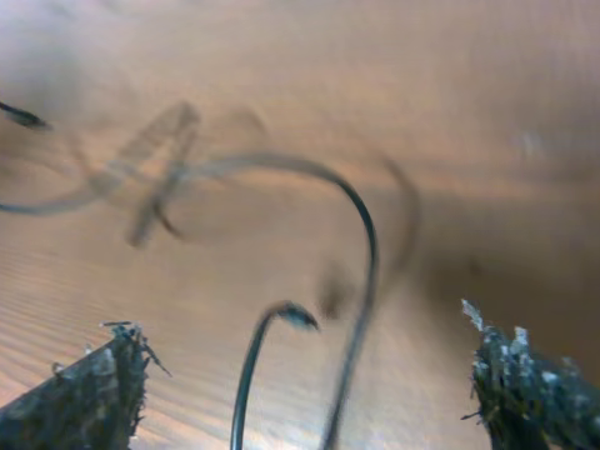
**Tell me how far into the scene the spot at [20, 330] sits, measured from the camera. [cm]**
32.1 cm

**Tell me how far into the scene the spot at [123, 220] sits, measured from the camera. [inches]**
13.3 in

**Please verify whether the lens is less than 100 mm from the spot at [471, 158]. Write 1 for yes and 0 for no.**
0

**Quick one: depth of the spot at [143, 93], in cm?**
39.7 cm

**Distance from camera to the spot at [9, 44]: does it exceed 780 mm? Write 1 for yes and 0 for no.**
0

